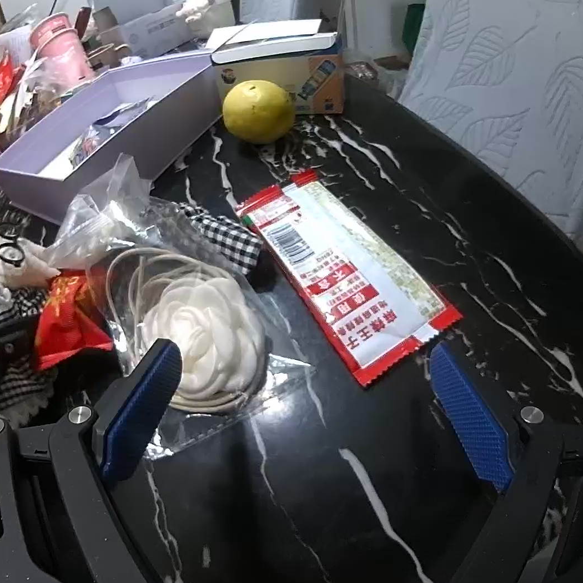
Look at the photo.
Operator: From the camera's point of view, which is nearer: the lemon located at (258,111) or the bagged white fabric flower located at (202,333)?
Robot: the bagged white fabric flower
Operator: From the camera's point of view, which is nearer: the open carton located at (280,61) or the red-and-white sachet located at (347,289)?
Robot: the red-and-white sachet
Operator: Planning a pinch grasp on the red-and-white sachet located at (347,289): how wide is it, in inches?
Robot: 2.1 in
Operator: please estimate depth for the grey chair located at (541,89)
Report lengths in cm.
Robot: 33.8 cm
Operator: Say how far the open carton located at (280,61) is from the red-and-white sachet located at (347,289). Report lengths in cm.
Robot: 20.9 cm
